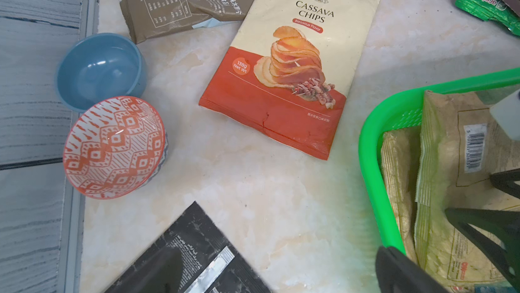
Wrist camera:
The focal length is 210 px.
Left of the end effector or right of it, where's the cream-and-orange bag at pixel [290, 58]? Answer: Right.
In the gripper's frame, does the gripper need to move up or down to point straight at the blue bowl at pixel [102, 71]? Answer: Up.
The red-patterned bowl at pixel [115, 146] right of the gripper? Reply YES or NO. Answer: NO.
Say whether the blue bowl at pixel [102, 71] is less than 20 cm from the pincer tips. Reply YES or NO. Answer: NO.
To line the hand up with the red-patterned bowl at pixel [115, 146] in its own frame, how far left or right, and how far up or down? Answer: 20.4 cm to the left, then 4.9 cm down.
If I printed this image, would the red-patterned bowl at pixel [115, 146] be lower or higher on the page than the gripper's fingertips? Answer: Higher.
